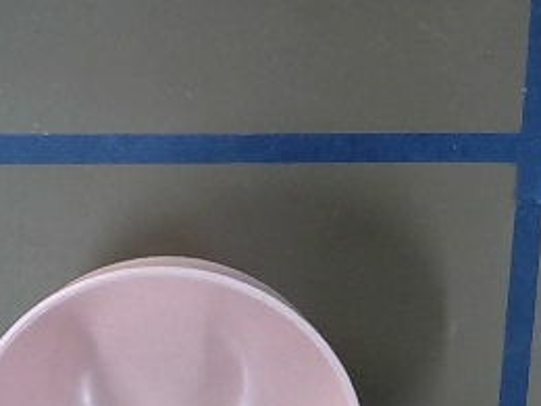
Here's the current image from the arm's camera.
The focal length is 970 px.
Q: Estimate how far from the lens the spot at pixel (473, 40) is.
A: 30.9 centimeters
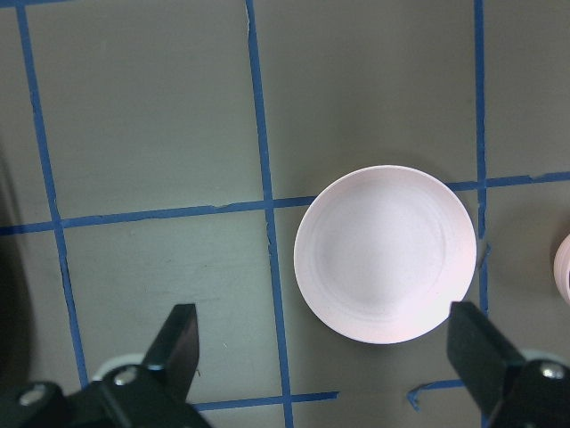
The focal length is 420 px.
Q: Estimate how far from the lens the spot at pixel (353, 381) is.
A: 49.7 centimeters
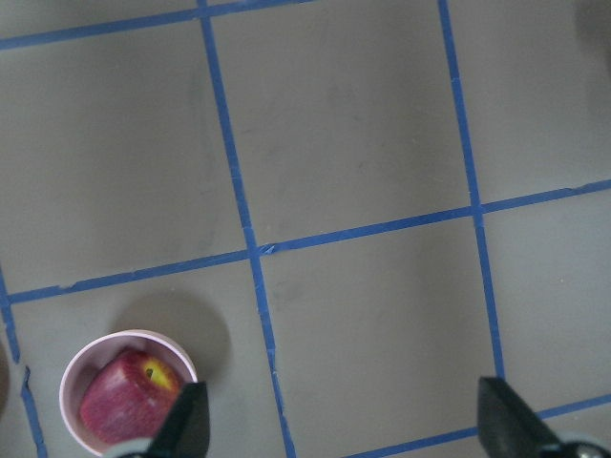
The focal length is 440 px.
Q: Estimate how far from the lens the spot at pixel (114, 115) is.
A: 41.8 centimeters
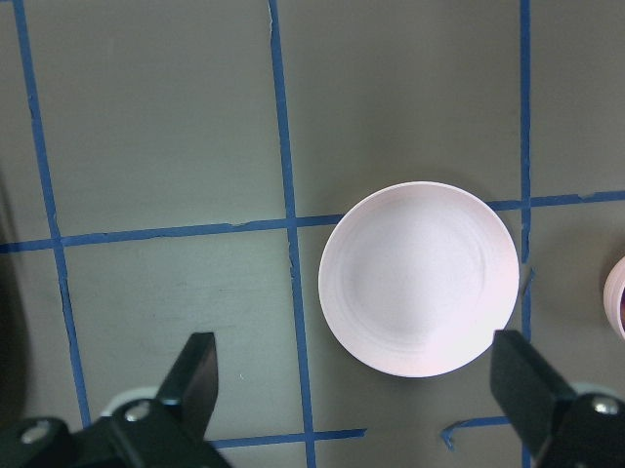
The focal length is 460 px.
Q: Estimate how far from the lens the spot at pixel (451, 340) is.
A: 47.4 centimeters
